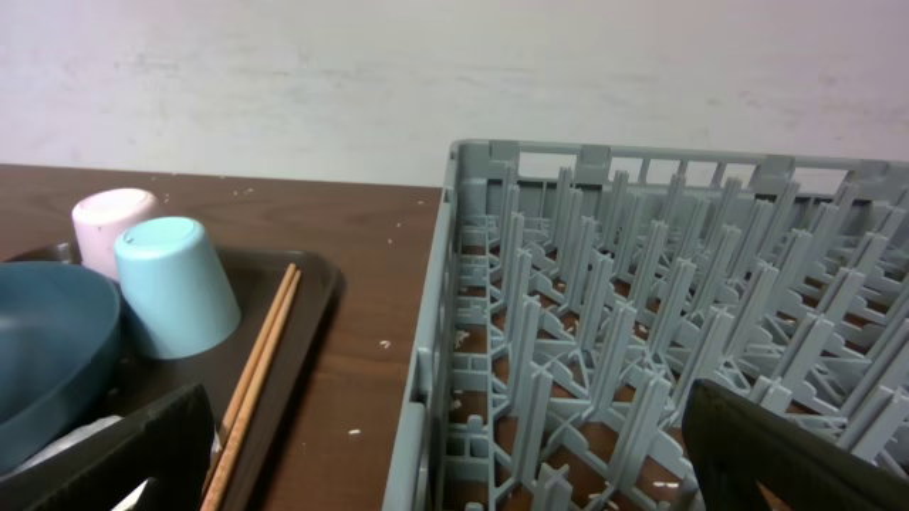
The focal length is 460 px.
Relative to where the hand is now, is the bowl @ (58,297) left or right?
left
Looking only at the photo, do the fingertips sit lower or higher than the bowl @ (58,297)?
lower
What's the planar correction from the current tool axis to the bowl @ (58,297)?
29.6 cm left; 10.1 cm down
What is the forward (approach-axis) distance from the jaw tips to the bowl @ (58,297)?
22.5 cm
